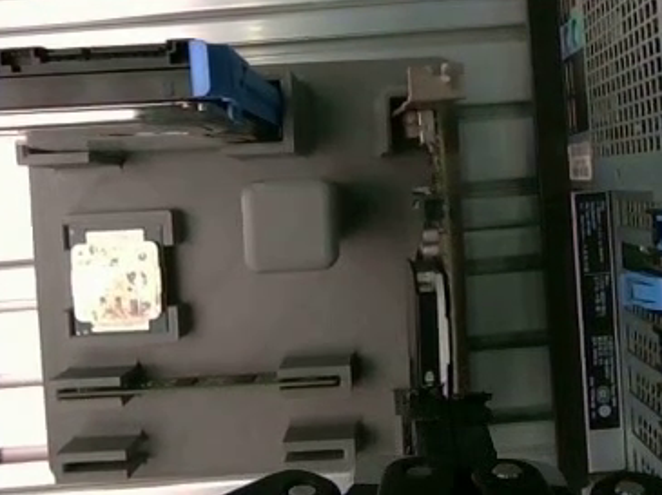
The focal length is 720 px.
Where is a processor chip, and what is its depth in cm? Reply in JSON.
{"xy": [116, 280], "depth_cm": 34.7}
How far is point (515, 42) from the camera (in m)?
0.367
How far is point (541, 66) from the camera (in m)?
0.352
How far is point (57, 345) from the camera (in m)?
0.360
